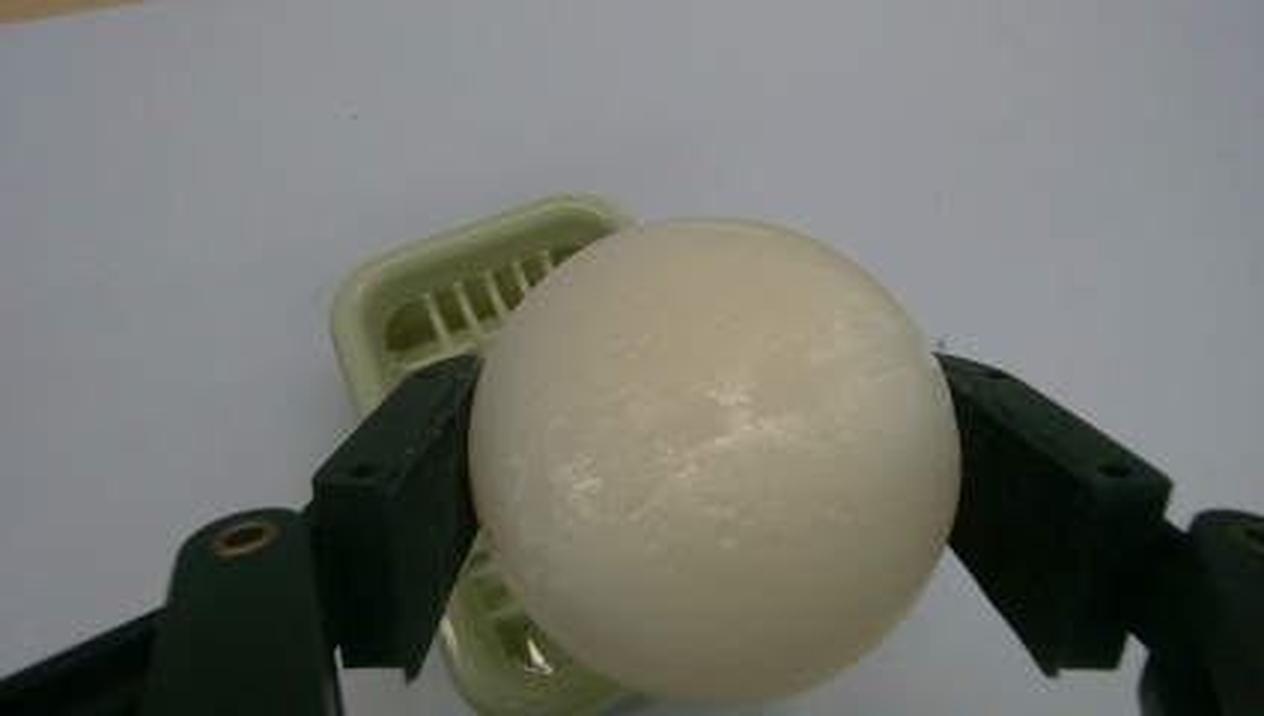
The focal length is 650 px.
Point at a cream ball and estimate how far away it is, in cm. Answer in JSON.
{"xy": [716, 454], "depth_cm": 7.1}
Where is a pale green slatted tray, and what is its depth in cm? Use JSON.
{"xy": [427, 299], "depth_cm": 17.7}
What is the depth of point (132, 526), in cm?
16.6
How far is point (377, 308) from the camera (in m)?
0.169
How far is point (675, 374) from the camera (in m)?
0.074
